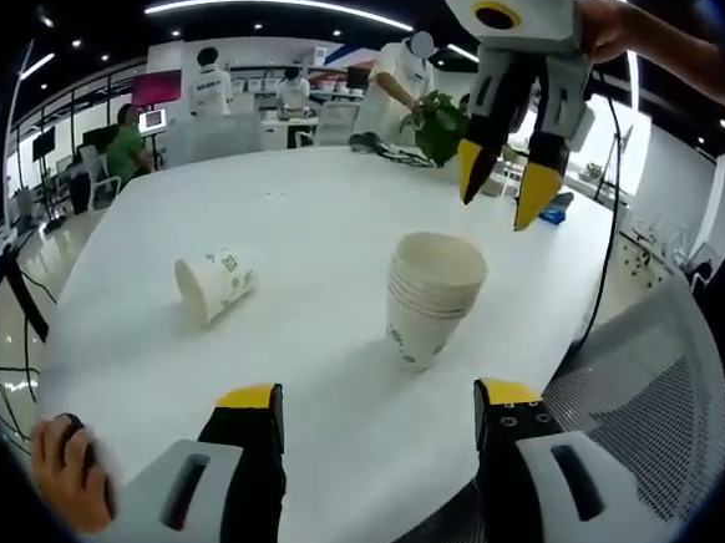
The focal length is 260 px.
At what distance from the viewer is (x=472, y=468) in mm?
152

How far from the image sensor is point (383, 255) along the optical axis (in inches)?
15.64

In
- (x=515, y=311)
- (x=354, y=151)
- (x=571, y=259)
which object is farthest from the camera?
(x=354, y=151)

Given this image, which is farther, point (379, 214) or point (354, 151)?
point (354, 151)

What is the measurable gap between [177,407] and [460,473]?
24.3cm

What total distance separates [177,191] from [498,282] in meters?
0.798

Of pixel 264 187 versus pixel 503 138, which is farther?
pixel 264 187

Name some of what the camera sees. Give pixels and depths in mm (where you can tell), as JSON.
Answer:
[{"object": "single paper cup", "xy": [212, 282], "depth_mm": 230}, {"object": "white worktop", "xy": [308, 227], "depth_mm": 453}, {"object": "mesh chair", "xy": [650, 400]}]

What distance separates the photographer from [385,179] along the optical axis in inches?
29.44

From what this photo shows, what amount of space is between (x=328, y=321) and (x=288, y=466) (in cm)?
15.8

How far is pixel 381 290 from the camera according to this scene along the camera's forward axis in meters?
0.330

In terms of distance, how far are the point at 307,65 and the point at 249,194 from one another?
15.945 ft

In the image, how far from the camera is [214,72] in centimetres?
149.1

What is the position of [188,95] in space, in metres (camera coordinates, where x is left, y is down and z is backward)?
(1.574, -1.528, -1.554)

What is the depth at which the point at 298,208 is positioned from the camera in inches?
20.41

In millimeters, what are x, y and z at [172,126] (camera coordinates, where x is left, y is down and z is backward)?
(780, -571, -735)

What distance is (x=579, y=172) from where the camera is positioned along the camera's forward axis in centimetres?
291.4

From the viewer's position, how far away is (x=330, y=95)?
13.301 feet
